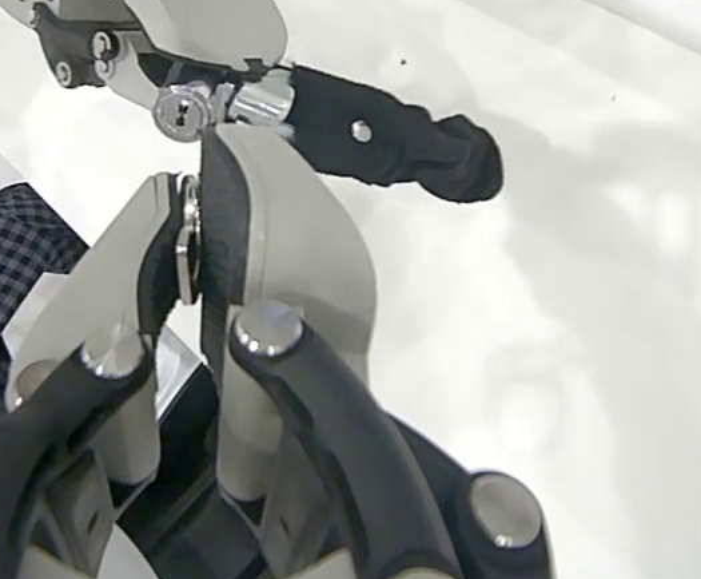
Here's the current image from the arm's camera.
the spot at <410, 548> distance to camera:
69 millimetres
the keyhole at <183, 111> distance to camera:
177 millimetres
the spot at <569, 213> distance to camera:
432 millimetres
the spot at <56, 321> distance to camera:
91 millimetres
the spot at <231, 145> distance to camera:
110 millimetres
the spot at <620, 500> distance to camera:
445 millimetres
